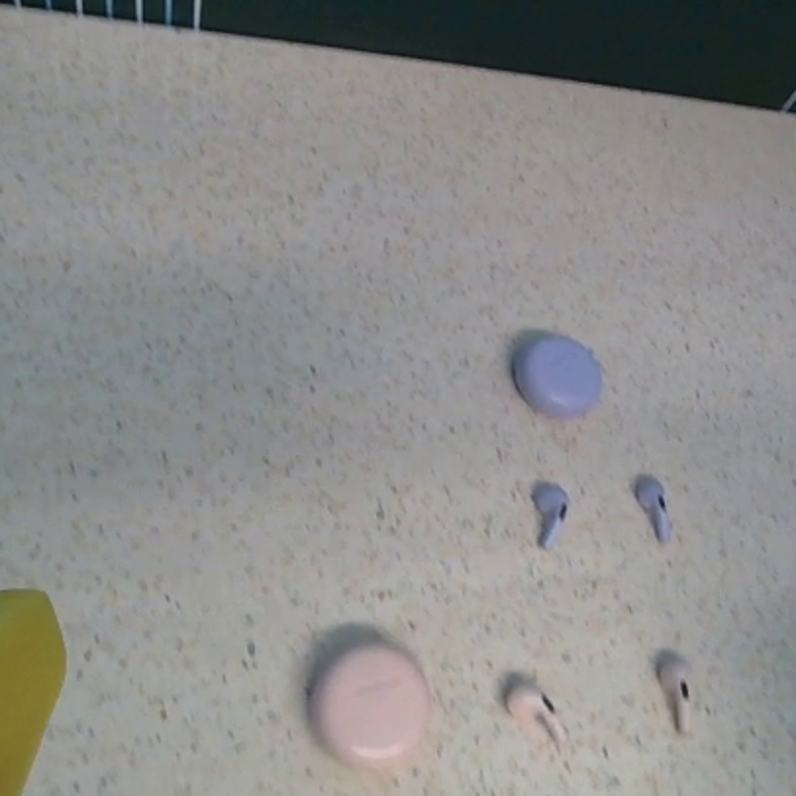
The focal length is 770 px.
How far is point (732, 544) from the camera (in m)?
0.417
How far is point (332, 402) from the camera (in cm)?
39.5
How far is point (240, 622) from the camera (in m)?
0.326
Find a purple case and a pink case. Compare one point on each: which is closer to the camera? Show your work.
Purple case: pixel (555, 375), depth ≈ 41.9 cm
Pink case: pixel (367, 700), depth ≈ 30.5 cm
Compare the depths: 30.5 < 41.9
Answer: pink case
